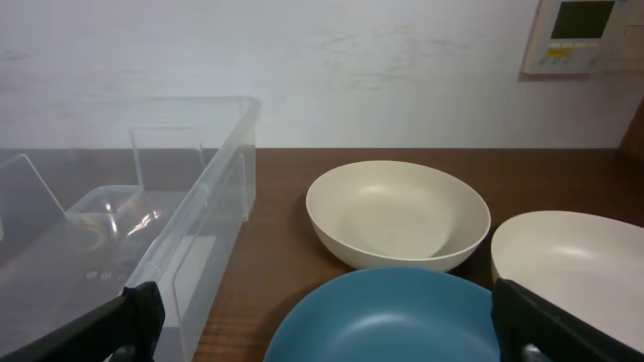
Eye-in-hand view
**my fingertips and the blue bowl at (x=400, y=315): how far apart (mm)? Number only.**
211

